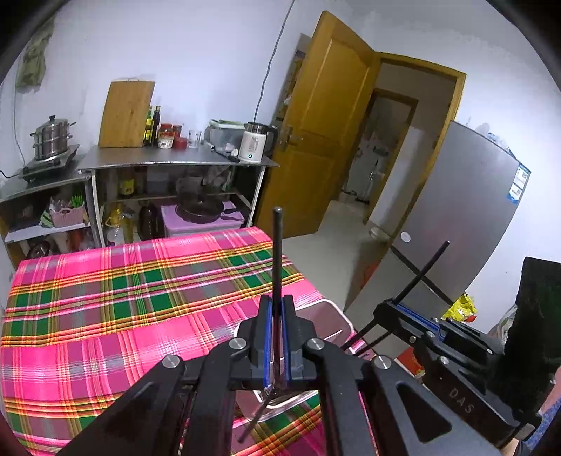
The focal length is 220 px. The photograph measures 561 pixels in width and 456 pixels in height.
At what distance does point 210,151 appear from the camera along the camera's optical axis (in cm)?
125.8

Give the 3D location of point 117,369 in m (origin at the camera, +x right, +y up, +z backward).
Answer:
(-0.248, -0.191, -0.221)

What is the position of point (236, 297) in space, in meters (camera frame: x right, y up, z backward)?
(-0.085, -0.107, -0.427)

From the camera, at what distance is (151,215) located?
1344mm

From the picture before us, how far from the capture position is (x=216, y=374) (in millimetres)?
61

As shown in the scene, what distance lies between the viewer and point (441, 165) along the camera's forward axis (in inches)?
29.56

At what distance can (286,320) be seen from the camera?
9.7 centimetres

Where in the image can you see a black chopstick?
[278,253]

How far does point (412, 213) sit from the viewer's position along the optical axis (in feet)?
3.072

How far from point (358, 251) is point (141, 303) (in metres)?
2.245

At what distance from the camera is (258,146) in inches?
45.99

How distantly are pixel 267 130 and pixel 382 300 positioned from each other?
1.214 metres

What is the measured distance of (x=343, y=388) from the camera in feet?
0.179

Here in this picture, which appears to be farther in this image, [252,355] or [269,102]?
[269,102]

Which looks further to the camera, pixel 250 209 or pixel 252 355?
pixel 250 209

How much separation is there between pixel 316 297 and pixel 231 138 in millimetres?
1203

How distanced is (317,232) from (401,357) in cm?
153.7

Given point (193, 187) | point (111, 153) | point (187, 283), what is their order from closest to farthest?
point (187, 283) < point (111, 153) < point (193, 187)
